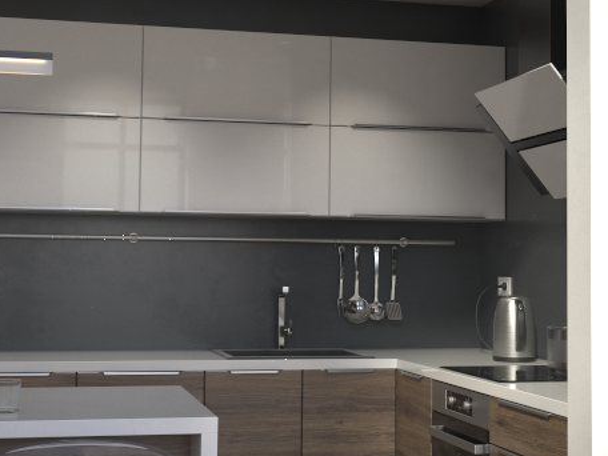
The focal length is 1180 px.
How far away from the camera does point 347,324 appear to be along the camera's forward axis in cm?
551

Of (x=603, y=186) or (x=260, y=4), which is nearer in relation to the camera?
(x=603, y=186)

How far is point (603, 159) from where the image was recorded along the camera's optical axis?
3.21 metres

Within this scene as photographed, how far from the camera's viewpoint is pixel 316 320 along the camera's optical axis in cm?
548

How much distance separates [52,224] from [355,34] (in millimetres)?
1654

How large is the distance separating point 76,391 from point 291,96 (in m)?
2.03

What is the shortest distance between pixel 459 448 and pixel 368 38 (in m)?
2.19

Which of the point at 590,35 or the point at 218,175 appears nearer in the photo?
the point at 590,35

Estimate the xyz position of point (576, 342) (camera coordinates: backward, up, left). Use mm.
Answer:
(-3270, -316, -756)

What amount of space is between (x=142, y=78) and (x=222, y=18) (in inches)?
23.4

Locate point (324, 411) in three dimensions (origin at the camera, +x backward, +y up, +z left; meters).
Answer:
(-4.86, -0.75, -0.09)

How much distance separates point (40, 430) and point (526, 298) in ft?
8.29

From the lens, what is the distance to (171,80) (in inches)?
199

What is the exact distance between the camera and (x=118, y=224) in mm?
5295

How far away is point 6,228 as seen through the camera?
5.19m

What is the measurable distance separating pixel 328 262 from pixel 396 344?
507mm

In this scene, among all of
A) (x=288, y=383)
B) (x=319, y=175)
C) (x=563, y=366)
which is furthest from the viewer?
(x=319, y=175)

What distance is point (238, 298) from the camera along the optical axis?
17.7ft

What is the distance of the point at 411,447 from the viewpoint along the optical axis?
472 cm

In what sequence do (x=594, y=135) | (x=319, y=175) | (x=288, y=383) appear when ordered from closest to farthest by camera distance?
(x=594, y=135) → (x=288, y=383) → (x=319, y=175)

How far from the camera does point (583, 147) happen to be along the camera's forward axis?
3.24m

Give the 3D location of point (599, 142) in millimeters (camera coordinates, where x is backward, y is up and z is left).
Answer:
(-3205, 235, -808)

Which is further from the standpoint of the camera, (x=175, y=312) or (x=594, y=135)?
(x=175, y=312)
